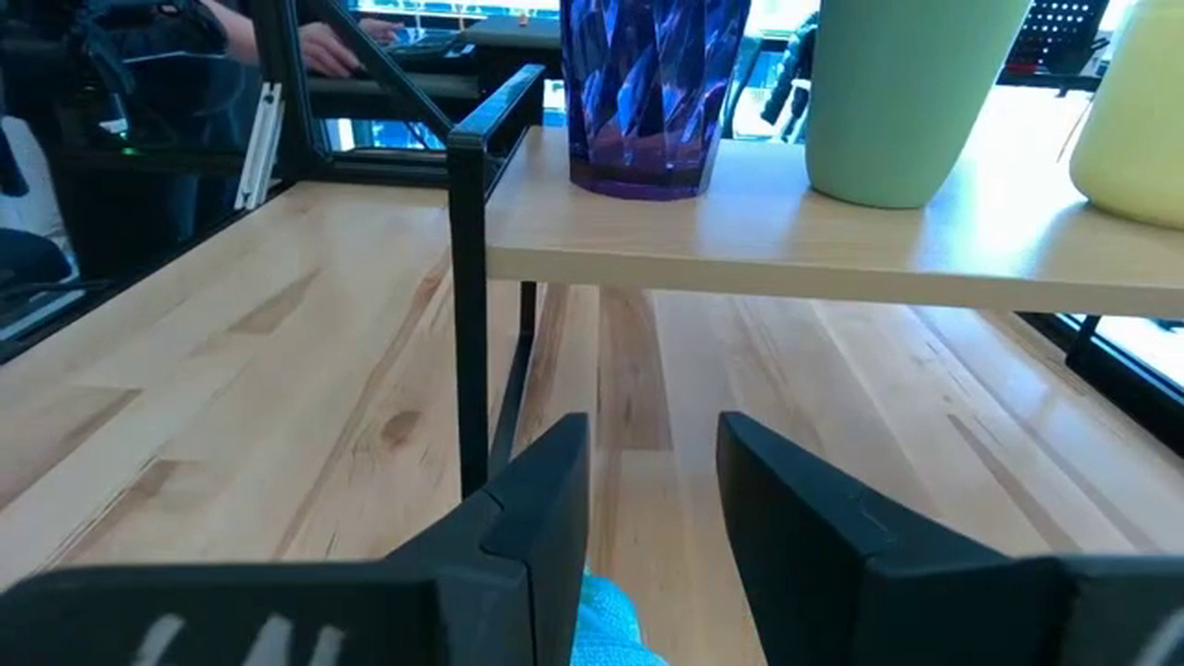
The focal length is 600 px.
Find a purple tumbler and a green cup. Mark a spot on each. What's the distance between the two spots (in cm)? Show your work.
Purple tumbler: pixel (648, 47), depth ≈ 21.5 cm
Green cup: pixel (911, 54), depth ≈ 21.8 cm
Gap across the image ≈ 9.7 cm
Depth gap = 21.8 - 21.5 = 0.3 cm
Straight-line distance = √(gap across the image² + depth gap²) = √(9.7² + 0.3²) = 9.7 cm
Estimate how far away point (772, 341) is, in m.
0.448
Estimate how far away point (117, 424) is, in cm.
32.5
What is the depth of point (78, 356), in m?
0.376
